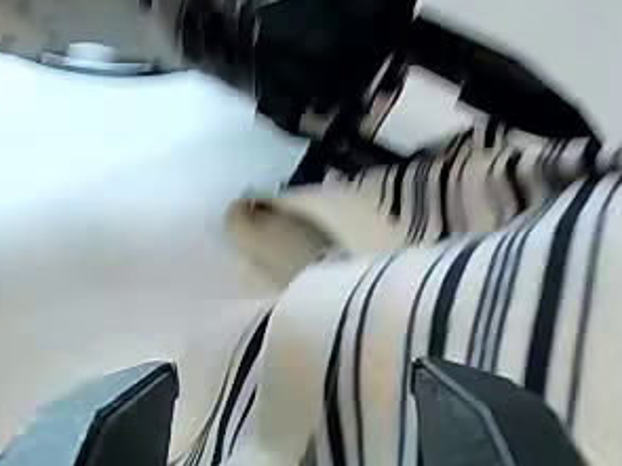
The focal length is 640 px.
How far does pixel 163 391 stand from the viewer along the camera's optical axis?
0.090 meters

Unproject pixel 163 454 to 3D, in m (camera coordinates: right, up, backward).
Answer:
(-0.022, -0.032, -0.090)

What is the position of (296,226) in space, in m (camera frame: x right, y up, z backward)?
(-0.006, 0.002, -0.256)

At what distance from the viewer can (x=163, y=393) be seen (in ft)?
0.296

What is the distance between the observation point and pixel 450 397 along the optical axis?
0.270ft

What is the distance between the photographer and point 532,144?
0.265m

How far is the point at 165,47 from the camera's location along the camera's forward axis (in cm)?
28.0

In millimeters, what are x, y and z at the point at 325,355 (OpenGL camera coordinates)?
(4, -34, -177)

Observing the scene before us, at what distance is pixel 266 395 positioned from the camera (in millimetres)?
180

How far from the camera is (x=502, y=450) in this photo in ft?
0.219

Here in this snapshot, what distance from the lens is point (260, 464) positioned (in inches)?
6.66

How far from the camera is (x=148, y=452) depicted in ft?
0.272
